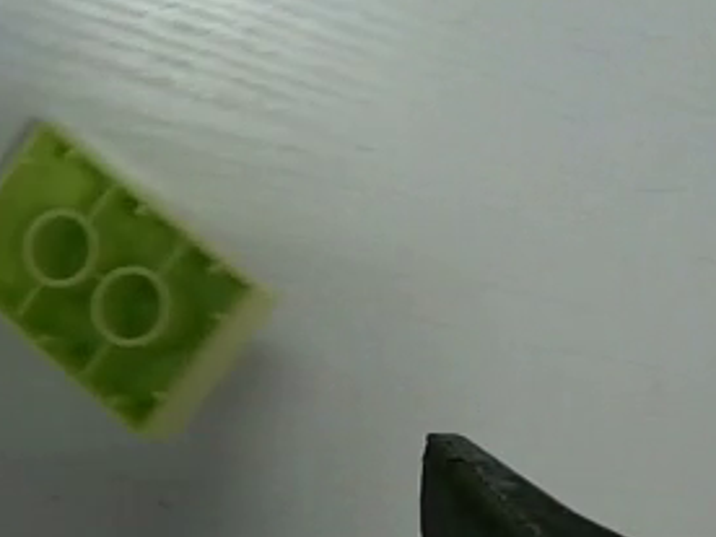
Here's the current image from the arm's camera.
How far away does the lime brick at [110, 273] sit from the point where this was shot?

About 164mm.

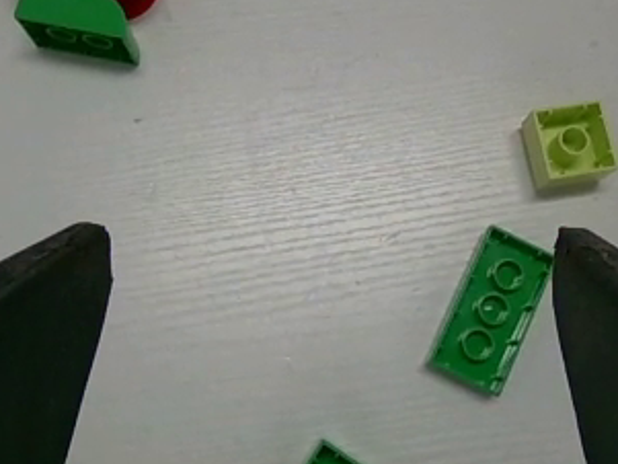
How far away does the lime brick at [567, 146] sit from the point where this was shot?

About 350mm.

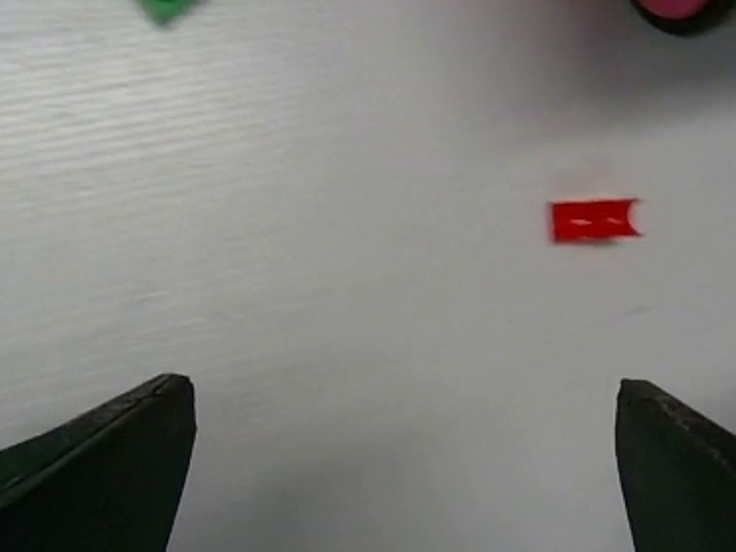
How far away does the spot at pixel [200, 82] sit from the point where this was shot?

About 269mm.

